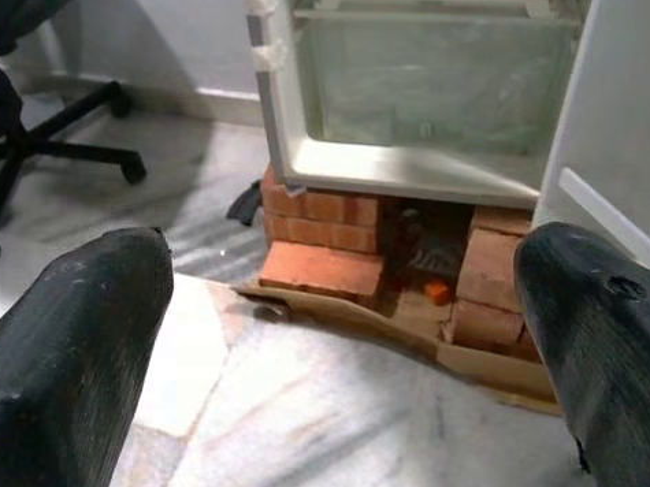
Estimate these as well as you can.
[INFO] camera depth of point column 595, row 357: 3.0 inches
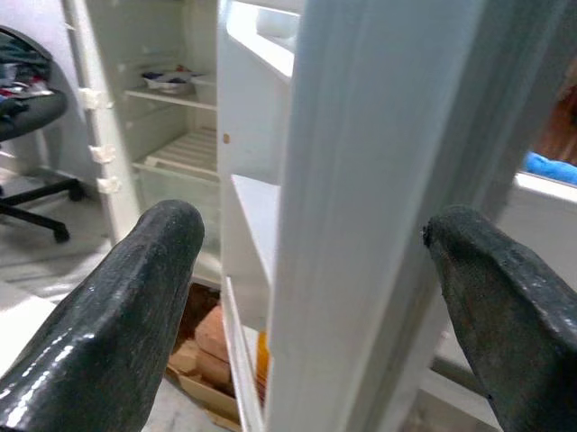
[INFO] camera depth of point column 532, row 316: 2.4 inches
